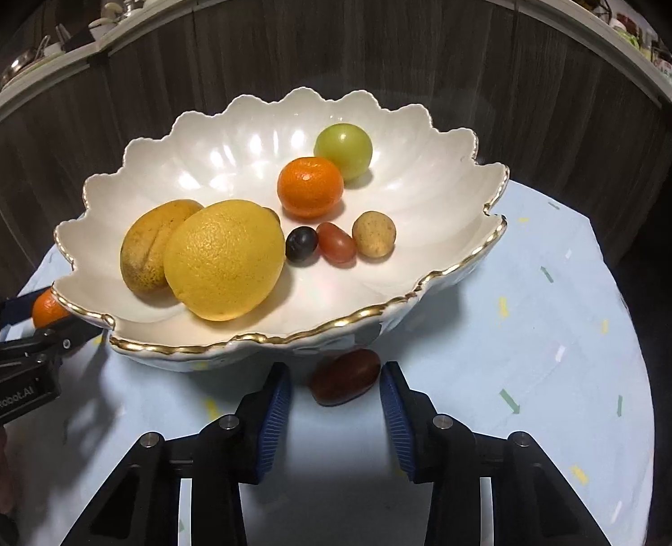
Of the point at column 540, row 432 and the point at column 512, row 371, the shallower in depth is the point at column 540, row 432.
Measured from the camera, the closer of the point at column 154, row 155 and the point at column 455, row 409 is the point at column 455, row 409.
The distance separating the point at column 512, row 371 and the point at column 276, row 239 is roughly 5.3 in.
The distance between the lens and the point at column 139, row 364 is 4.7 in.
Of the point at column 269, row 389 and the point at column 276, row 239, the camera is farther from the point at column 276, row 239.
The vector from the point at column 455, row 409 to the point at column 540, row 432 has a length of 2.1 in.
